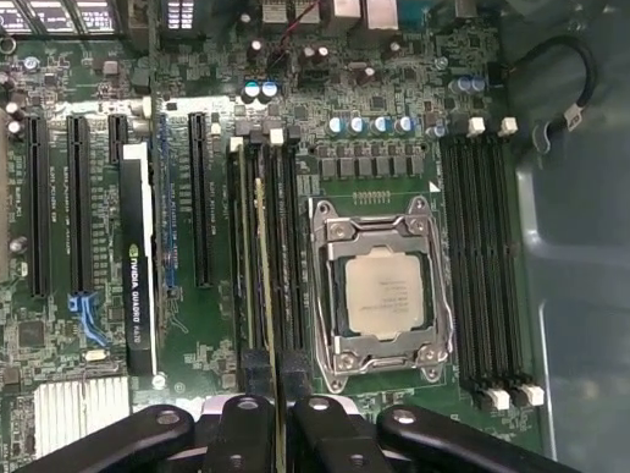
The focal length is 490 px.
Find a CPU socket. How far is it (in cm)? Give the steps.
Position in the image: (382, 296)
Edge pixels: (311, 296), (444, 286)
Apparent size = sqrt((444 - 311)^2 + (296 - 286)^2) = 133 px
Real size: about 7.7 cm
Distance = focal length * real size / apparent size = 490 * 7.7 / 133 = 28.4 cm
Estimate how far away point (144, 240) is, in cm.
18.2
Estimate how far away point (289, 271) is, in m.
0.257
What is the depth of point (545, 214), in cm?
27.1
